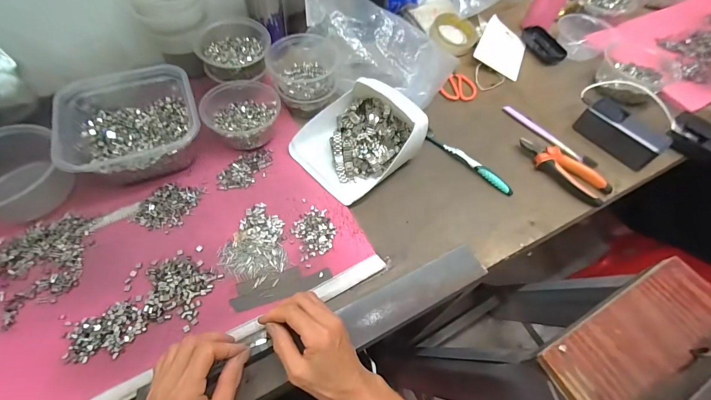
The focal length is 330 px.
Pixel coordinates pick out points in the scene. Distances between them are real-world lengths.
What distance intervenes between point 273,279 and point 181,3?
1.511 feet

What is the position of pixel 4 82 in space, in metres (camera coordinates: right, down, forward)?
(-0.510, -0.170, 0.481)

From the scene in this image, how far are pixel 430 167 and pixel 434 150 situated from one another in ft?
0.11

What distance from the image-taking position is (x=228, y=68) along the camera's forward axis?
1.692 ft

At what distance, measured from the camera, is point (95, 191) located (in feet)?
1.48

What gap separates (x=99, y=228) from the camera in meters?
0.43

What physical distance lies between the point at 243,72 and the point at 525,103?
0.52 metres

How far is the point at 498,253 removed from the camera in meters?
0.46

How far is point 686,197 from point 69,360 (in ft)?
3.73

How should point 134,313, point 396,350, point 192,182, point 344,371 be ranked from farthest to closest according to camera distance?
point 396,350 > point 192,182 > point 134,313 > point 344,371

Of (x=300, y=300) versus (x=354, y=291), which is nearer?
(x=300, y=300)

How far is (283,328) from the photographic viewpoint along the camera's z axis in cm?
34.6

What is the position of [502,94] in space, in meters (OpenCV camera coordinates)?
(0.285, -0.205, 0.642)

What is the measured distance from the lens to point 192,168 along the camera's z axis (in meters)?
0.49

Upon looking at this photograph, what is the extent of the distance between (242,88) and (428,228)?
0.38 m

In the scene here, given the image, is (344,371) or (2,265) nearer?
(344,371)

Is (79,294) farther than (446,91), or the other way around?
(446,91)

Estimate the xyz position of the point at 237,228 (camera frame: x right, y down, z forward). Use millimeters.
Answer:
(-159, 39, 446)

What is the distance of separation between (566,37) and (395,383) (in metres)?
0.98

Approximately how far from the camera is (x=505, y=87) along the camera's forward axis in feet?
2.15

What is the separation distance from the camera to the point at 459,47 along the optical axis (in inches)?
26.68

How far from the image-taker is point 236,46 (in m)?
0.56

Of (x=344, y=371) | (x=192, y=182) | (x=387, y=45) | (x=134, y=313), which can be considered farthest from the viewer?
(x=387, y=45)
